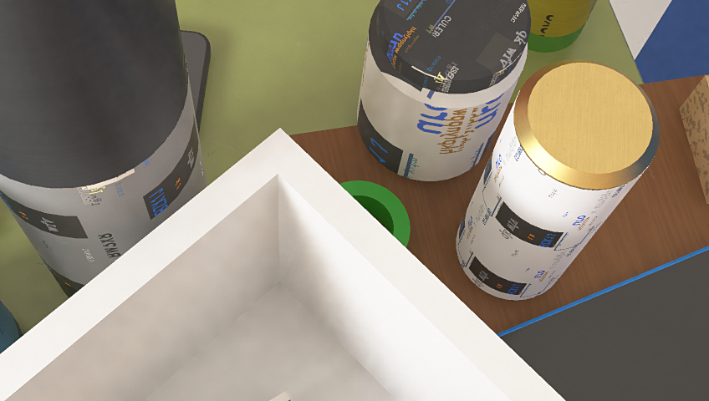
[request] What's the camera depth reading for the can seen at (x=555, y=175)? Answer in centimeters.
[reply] Depth: 33.1 cm.
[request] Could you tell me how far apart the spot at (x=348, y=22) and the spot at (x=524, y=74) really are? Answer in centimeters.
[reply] Just about 9.8 cm.
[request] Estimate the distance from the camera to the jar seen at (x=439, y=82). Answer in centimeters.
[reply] The jar seen at (x=439, y=82) sits about 38.7 cm away.
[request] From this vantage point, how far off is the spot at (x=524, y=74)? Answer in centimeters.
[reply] Roughly 50.2 cm.
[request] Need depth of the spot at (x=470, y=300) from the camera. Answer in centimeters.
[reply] Close to 44.8 cm.
